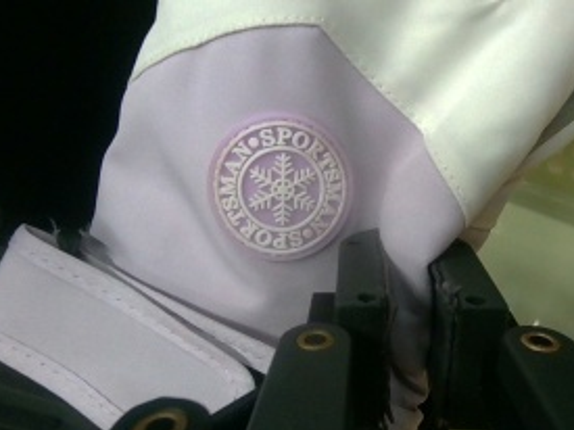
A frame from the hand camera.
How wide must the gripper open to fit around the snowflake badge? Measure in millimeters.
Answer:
28
